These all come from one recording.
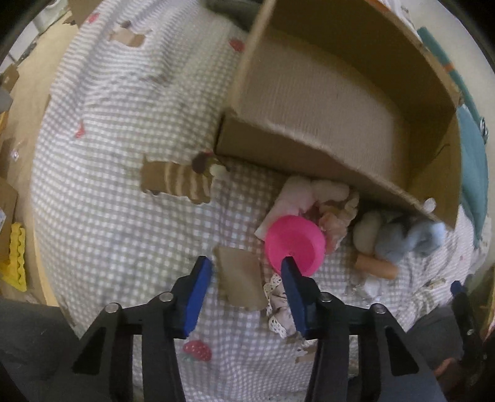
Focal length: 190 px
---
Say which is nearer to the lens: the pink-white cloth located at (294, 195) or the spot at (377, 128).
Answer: The pink-white cloth located at (294, 195).
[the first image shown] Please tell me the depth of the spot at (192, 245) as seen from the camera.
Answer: 125 mm.
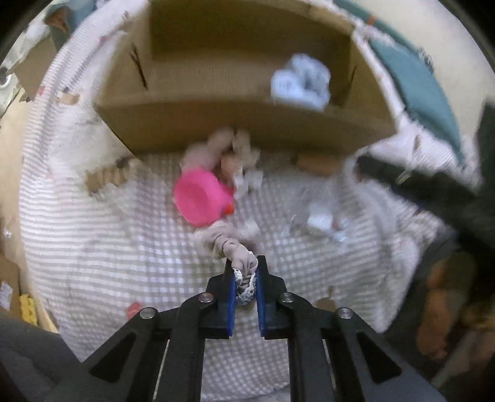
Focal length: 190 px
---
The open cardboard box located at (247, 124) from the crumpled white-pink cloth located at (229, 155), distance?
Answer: 33 mm.
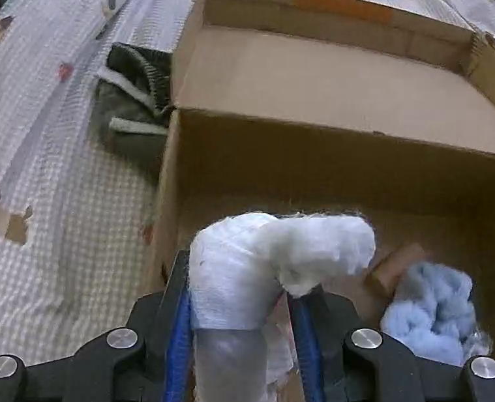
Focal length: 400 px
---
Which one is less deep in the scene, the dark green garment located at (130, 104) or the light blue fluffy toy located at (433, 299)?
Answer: The light blue fluffy toy.
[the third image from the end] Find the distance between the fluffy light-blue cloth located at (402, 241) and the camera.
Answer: 121 mm.
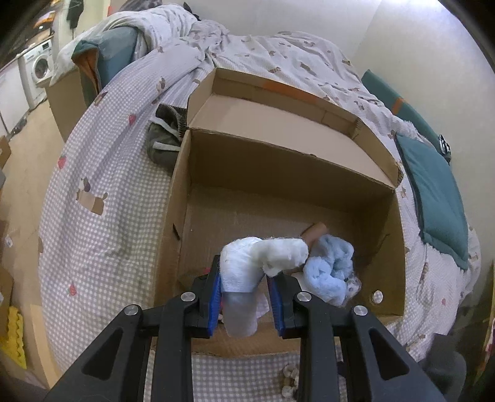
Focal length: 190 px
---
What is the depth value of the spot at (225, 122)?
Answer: 180 mm.
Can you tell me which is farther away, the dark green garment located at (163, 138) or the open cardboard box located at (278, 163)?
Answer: The dark green garment.
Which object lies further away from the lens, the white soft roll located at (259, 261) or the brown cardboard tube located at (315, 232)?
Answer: The brown cardboard tube.
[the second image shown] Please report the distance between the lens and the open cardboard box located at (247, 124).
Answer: 142 mm.
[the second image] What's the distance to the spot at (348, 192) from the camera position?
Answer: 203 mm.
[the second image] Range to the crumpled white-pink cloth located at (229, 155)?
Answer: 161 mm.
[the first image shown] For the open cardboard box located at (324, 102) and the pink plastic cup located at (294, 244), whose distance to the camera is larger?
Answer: The open cardboard box.
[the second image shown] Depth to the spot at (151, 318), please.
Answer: 61 mm.
